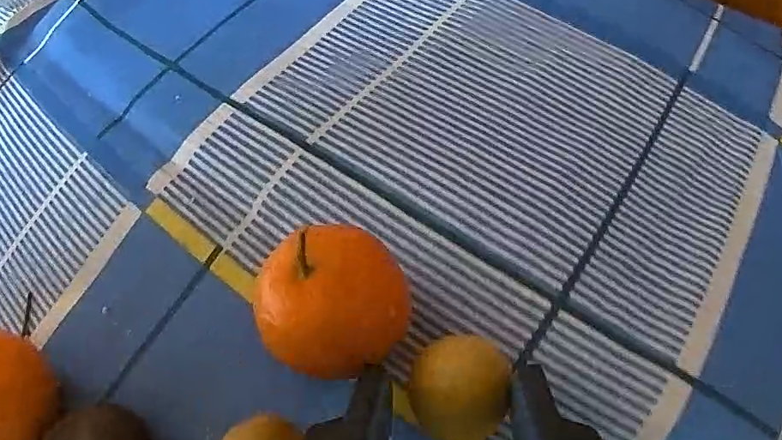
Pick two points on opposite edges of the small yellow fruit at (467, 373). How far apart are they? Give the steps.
True span ≈ 2.8 cm
Edges: (428, 434), (490, 340)
Span in the image = √((490 − 428)² + (434 − 340)²) = 113 px
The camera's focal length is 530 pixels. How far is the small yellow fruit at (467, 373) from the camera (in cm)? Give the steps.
Depth = focal length × true span / span in the image = 530 × 2.8 / 113 = 13.1 cm
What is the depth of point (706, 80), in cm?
18.5
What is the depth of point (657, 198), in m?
0.162
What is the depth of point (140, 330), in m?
0.143
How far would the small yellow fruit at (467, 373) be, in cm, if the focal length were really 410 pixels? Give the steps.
Depth = focal length × true span / span in the image = 410 × 2.8 / 113 = 10.2 cm
